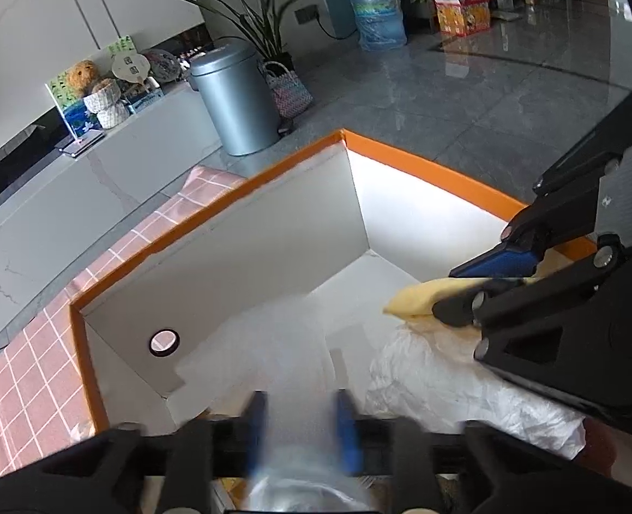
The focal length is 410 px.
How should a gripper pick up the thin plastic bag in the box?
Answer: Pinch a loose fold gently
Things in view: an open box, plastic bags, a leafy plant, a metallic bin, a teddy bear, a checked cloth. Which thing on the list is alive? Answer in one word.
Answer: Plant
What depth would a depth sensor at the camera report for the spot at 112,478 (cm)? No need to be exact. Say it as you would aloud.
Answer: six centimetres
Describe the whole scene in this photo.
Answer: An open box with a white inside and orange edges sits on a pink checked surface, with clear and white plastic bags in it. Black gripper jaws with blue pads reach in from the right and the bottom, and the right one is by something yellow. Behind are a grey tiled floor, a metallic bin, a leafy plant and a pale ledge with a teddy bear and other small items.
Report the point-to-point distance between the pink checked tablecloth seen at 0,392 and the spot at 106,213. I need it in cm. No need to be exact. Say it as you would aloud.
Answer: one hundred fourteen centimetres
The spot at 114,472 — depth (cm)? No need to be exact. Say it as you would aloud.
Answer: six centimetres
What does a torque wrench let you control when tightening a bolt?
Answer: How much turning force is applied
The pink checked tablecloth seen at 0,392 vs the spot at 402,146: is the first one nearer the camera?
Answer: yes
